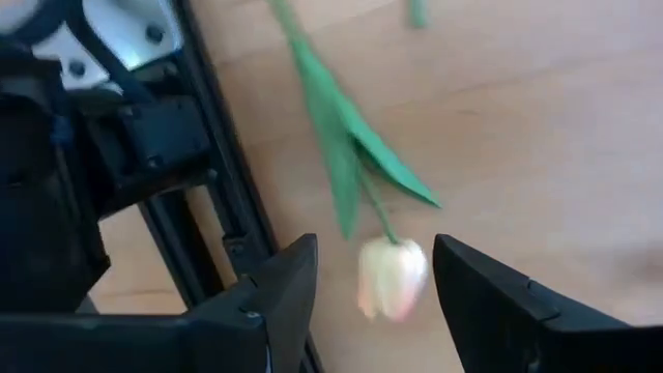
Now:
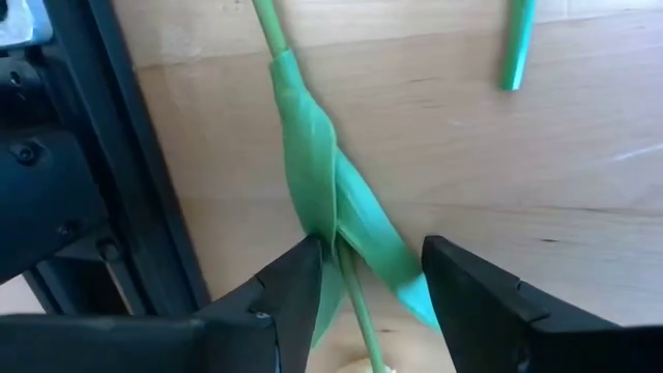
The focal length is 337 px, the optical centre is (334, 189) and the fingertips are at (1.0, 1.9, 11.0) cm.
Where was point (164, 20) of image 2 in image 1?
[226, 35]
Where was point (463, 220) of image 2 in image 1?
[414, 111]
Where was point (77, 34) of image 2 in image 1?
[189, 46]
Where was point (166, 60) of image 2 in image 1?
[229, 58]
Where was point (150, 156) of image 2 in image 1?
[225, 120]
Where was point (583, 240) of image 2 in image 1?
[486, 107]
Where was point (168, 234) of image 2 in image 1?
[242, 178]
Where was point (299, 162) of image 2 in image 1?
[315, 98]
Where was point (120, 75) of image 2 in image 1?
[206, 69]
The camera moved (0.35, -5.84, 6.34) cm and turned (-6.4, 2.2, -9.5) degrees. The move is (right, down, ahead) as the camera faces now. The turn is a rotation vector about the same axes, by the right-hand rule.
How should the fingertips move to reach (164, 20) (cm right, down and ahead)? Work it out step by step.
Same point in image 1: (226, 35)
Lens distortion: small
With the camera's turn undone = (226, 35) rotated by (6.4, -2.2, 9.5) degrees = (237, -34)
Shift in x = 237 - 164 = 73 px
Pixels from centre = 237 - 334 = -97 px
Depth = (focal length * move right - pixels from centre * move ahead) / shift = (337 * 0.35 - (-97) * 6.34) / 73 = (117.95 - (-614.98)) / 73 = 732.93 / 73 = 10.0 cm
Right of the camera = (x - centre x) * depth / focal length = (164 - 334) * 10.0 / 337 = -5.0 cm
Down from the camera = (y - centre y) * depth / focal length = (20 - 189) * 10.0 / 337 = -5.0 cm
Offset = (right, down, depth) - fingertips = (-5.0, -5.0, 10.0) - (1.0, 1.9, 11.0) = (-6.0, -6.9, -1.0) cm
Between the fingers? no
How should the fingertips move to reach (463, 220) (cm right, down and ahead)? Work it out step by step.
Same point in image 1: (414, 111)
Lens distortion: small
With the camera's turn undone = (414, 111) rotated by (6.4, -2.2, 9.5) degrees = (418, 85)
Shift in y = 85 - 220 = -135 px
Pixels from centre = 85 - 189 = -104 px
Depth = (focal length * move down - pixels from centre * move ahead) / shift = (337 * (-5.84) - (-104) * 6.34) / (-135) = (-1968.08 - (-659.36)) / (-135) = -1308.72 / (-135) = 9.7 cm
Right of the camera = (x - centre x) * depth / focal length = (463 - 334) * 9.7 / 337 = 3.7 cm
Down from the camera = (y - centre y) * depth / focal length = (220 - 189) * 9.7 / 337 = 0.9 cm
Offset = (right, down, depth) - fingertips = (3.7, 0.9, 9.7) - (1.0, 1.9, 11.0) = (2.7, -1.0, -1.3) cm
Between the fingers? maybe
